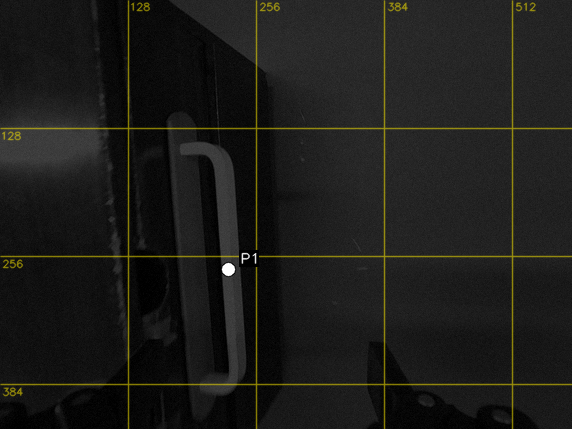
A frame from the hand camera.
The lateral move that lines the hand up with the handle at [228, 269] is 2.7cm left.
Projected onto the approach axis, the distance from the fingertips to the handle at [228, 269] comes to 5.3cm.
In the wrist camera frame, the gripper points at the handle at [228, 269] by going up.
